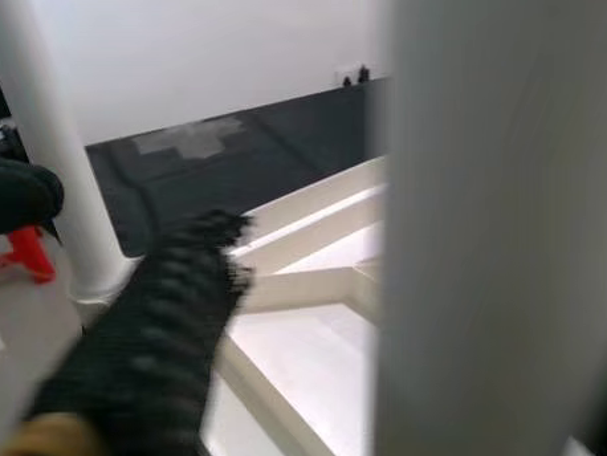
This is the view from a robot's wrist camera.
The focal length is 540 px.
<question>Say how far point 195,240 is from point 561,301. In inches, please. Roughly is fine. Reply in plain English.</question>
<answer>About 2 inches, straight-line.</answer>
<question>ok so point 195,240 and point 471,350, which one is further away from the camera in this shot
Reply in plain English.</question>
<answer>Point 195,240, I'd say.</answer>
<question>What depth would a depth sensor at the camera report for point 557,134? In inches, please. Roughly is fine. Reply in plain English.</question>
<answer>Maybe 2 inches.</answer>
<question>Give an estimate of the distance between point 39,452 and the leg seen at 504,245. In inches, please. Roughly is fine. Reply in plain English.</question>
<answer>Best guess: 2 inches.</answer>
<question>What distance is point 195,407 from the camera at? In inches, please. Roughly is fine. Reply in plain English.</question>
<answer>Depth: 3 inches.</answer>
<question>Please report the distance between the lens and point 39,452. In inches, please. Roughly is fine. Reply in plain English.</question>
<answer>Estimated at 2 inches.</answer>
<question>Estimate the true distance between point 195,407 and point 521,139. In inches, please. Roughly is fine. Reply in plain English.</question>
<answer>Around 2 inches, point to point.</answer>
